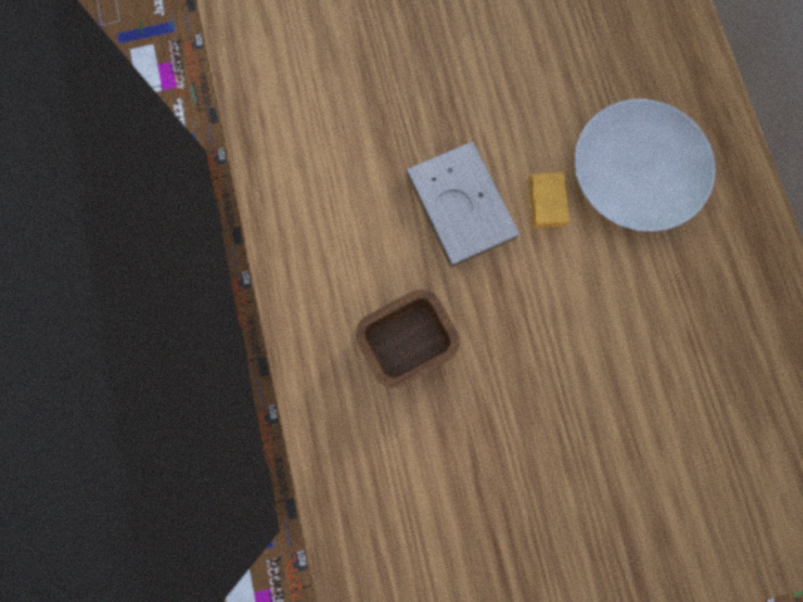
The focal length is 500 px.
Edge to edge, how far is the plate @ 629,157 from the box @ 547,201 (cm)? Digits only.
1.2
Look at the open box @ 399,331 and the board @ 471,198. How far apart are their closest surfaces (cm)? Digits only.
4.3
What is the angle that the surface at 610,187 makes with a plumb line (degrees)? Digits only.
90
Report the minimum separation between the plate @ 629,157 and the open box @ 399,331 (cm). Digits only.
19.9
